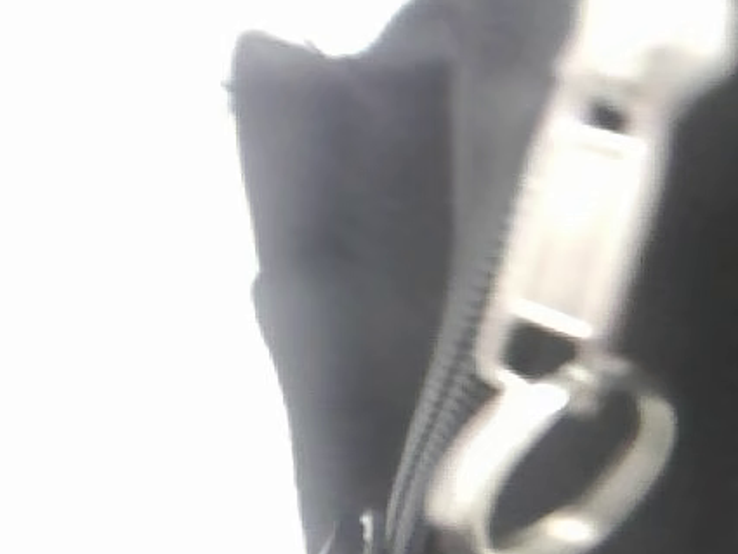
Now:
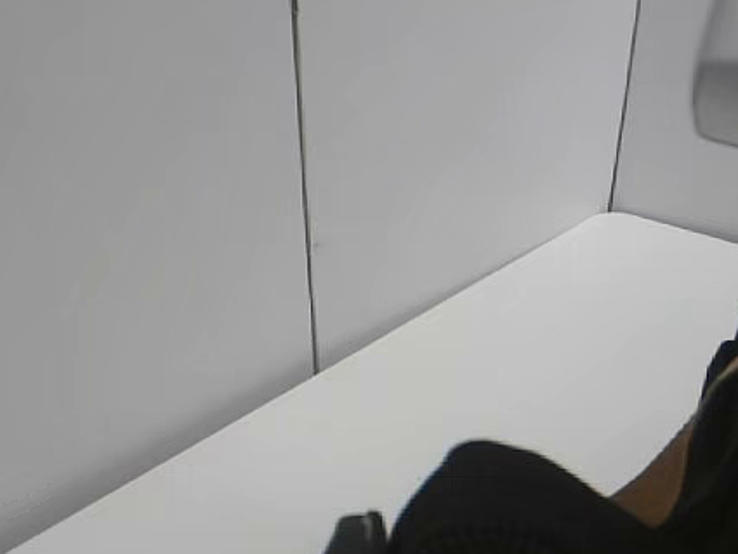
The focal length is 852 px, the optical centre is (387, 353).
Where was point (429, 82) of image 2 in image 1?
out of view
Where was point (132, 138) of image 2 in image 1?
out of view
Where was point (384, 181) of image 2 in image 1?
out of view
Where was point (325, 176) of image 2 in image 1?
out of view
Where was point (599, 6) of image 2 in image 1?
out of view
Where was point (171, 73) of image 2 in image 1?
out of view
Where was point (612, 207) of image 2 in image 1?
out of view
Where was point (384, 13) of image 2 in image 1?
out of view
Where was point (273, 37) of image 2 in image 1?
out of view
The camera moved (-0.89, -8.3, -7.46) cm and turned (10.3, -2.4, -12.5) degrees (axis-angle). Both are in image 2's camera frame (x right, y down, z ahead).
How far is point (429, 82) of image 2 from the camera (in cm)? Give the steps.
In image 1: out of view, so can't triangulate
Estimated depth ≈ 63.0 cm
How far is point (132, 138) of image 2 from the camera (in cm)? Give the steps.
In image 1: out of view, so can't triangulate
Estimated depth ≈ 46.1 cm
